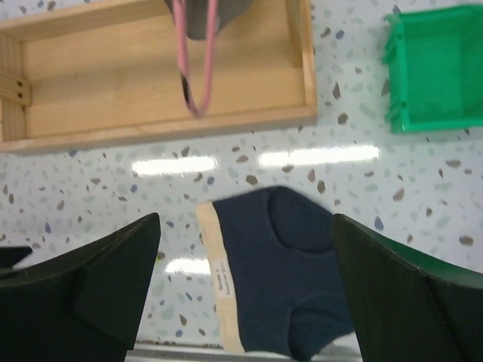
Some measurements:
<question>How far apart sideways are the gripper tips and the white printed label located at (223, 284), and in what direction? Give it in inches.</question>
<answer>1.5 inches to the left</answer>
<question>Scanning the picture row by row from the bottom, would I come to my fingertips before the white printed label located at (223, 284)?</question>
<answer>no</answer>
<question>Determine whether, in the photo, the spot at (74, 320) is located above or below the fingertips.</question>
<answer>below</answer>
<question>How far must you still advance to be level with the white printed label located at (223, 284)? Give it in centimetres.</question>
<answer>11.0 centimetres</answer>
